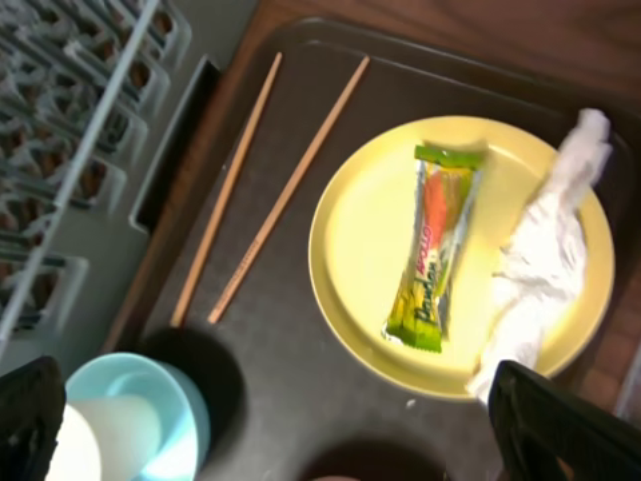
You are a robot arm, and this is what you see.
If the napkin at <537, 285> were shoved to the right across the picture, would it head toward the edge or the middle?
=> the edge
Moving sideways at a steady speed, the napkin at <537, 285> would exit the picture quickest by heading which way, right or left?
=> right
